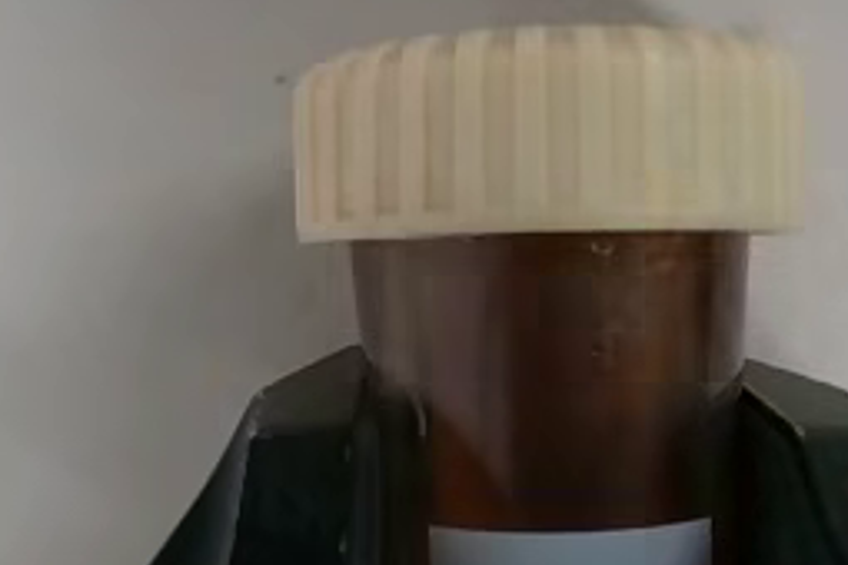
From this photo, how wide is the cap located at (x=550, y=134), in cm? Best guess: 1.2 centimetres.
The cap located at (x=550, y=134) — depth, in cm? About 7.4 centimetres.
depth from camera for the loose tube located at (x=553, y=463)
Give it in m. The depth is 0.078 metres.
